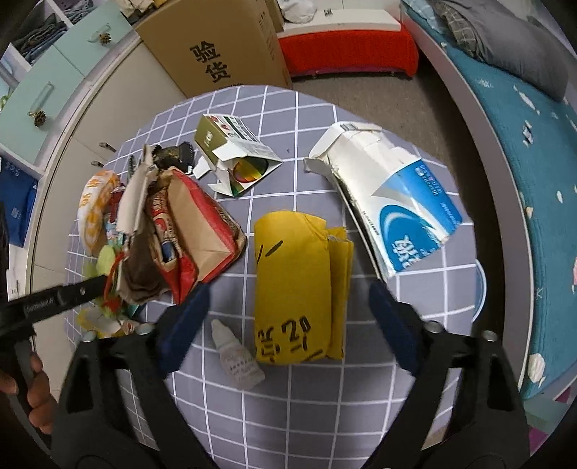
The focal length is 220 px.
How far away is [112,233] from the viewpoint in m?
0.209

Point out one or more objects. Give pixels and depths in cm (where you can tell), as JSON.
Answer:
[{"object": "green box", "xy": [234, 155], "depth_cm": 15.1}, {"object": "bed", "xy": [523, 144]}, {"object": "blue bin", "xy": [478, 292]}, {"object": "cardboard box", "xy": [216, 47], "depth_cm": 62.6}, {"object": "folded yellow envelope", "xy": [295, 284], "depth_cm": 11.7}, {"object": "red bench", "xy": [346, 47], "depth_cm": 88.5}]

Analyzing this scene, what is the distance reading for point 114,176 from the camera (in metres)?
0.245

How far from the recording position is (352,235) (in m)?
0.159

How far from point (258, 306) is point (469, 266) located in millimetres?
157

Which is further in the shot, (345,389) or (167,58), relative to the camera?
(167,58)

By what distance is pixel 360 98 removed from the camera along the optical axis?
1054mm

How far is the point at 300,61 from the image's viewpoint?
1.000m

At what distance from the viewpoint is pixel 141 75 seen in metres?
0.586

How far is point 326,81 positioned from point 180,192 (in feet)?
4.331

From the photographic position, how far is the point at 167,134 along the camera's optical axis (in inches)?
10.05

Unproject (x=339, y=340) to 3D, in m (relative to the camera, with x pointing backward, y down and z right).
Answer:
(-0.118, 0.071, 0.029)

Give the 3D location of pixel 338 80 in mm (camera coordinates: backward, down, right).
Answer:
(-1131, -862, 290)

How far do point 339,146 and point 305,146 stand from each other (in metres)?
0.047

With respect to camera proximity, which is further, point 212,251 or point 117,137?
point 117,137

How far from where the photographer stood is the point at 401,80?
1.037 m

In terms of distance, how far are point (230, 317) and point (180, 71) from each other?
1010 mm

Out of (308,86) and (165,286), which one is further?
(308,86)
